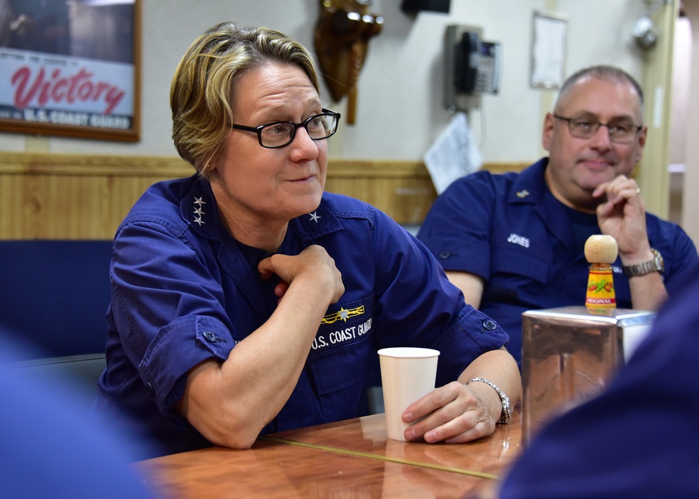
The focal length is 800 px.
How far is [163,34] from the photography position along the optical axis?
111 inches

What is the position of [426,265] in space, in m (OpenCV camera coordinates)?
(0.16, 0.03, 1.65)

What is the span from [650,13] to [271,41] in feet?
11.3

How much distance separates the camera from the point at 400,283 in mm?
1601

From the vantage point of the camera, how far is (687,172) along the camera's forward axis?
215 inches

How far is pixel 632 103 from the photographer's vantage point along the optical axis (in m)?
2.46

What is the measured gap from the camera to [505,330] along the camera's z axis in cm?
224

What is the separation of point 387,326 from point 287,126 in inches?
17.8

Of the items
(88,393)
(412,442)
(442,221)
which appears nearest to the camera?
(412,442)

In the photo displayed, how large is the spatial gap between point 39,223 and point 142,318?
5.15ft

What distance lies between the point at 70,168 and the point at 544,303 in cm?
159

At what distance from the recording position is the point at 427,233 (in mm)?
2426

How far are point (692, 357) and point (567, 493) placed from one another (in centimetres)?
8

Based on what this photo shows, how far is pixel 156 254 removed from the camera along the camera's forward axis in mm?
1288

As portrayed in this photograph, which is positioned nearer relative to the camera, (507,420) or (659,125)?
(507,420)

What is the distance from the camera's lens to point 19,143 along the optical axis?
2.54m

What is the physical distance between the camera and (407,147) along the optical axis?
11.5ft

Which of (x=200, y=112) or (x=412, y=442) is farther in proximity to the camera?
(x=200, y=112)

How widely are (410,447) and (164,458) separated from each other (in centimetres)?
34

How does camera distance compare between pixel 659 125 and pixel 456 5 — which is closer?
pixel 456 5

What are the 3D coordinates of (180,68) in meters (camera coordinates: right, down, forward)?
(-0.32, -0.34, 1.50)

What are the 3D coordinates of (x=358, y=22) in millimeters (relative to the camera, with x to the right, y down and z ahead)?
(35, -902, 3174)

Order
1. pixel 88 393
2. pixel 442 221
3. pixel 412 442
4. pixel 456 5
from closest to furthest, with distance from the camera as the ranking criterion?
pixel 412 442
pixel 88 393
pixel 442 221
pixel 456 5
